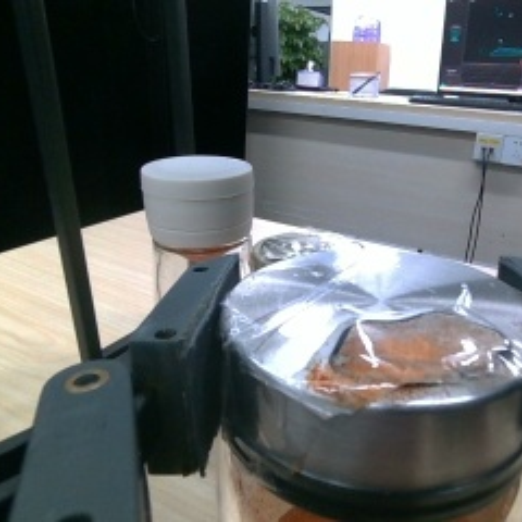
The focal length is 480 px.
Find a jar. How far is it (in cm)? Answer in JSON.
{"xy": [199, 188], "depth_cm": 22.3}
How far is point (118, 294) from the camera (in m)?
0.44
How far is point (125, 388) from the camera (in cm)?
6.3
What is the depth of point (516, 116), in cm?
143.4
